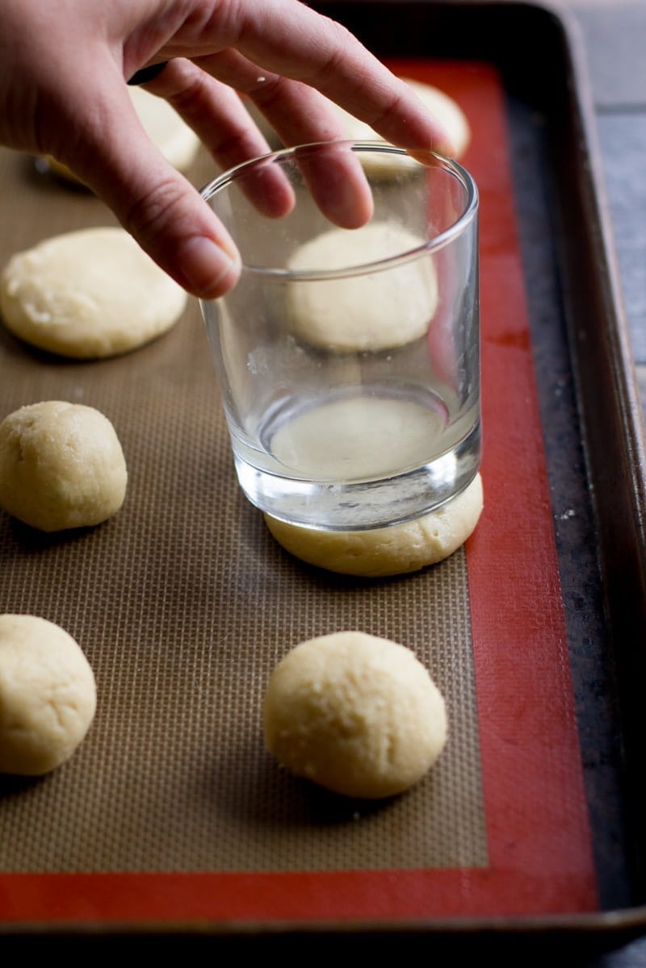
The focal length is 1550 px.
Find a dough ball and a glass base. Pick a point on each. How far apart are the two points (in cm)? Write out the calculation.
Dough ball: pixel (387, 540), depth ≈ 46.1 cm
Glass base: pixel (364, 493), depth ≈ 45.6 cm
Offset across the image ≈ 1.6 cm
Depth offset = 46.1 − 45.6 = 0.5 cm
Distance = √(offset across the image² + depth offset²) = √(1.6² + 0.5²) = 1.7 cm
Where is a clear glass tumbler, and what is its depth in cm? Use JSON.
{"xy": [349, 333], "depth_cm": 47.0}
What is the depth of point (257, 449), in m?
0.467
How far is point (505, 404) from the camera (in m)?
0.533
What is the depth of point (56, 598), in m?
0.474
